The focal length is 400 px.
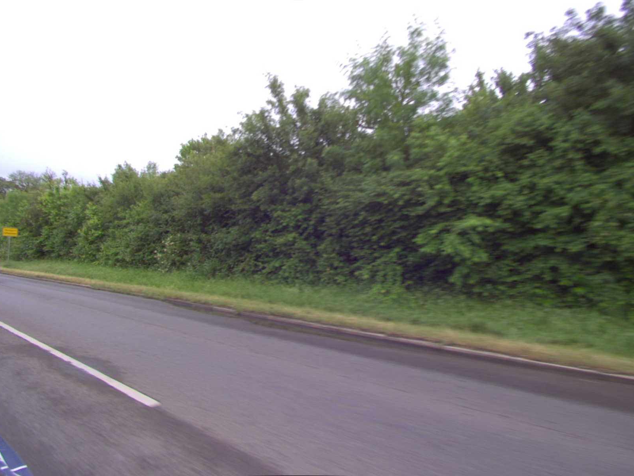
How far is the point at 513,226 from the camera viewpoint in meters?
9.17

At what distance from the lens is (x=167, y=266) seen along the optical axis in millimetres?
18714

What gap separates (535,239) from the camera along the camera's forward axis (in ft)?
36.8

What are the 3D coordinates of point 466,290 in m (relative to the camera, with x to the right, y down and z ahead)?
(3.73, 1.28, 10.09)

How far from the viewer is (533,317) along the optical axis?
27.5ft

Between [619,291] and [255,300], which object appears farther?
[255,300]

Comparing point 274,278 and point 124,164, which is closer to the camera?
point 274,278

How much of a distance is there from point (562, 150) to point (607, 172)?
109 centimetres

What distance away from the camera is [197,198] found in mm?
18077

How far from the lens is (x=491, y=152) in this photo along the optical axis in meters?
9.77

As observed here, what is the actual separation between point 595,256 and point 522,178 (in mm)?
2292

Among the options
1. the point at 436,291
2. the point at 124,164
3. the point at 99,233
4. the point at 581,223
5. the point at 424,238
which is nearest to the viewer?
the point at 581,223

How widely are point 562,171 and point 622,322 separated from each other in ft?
10.9

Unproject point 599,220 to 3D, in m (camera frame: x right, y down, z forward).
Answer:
(5.98, -0.36, 8.66)

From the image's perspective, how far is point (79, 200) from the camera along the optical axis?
29.2 metres

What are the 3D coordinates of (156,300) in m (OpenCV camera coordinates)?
(-4.94, 1.85, 11.95)

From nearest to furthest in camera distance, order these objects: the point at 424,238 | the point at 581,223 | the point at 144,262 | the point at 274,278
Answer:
the point at 581,223
the point at 424,238
the point at 274,278
the point at 144,262

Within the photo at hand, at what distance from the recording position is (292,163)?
15.5m

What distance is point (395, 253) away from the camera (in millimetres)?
11767

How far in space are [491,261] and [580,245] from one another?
174 centimetres

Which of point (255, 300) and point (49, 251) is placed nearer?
point (255, 300)

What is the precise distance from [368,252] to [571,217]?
203 inches

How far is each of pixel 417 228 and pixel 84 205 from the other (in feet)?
87.1
